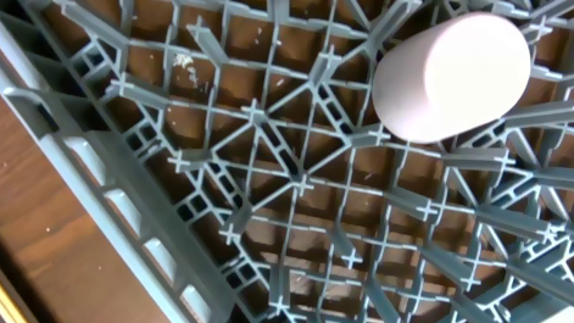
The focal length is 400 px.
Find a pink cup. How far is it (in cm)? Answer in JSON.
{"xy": [451, 74], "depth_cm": 20.9}
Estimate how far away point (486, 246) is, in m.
0.326
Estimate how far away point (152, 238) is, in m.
0.264
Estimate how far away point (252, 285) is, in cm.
33.3
